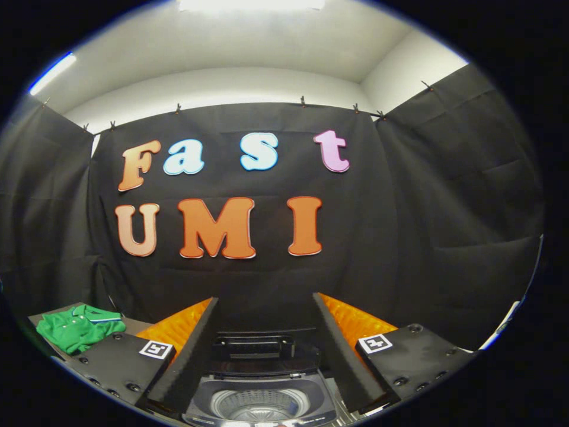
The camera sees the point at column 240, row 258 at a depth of 99.6 cm.
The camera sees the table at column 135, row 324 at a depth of 37.7 cm.
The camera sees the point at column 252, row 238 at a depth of 102.7 cm.
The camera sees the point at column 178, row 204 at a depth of 101.4 cm.
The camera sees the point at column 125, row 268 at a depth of 89.0 cm.
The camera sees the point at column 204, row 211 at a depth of 102.1 cm.
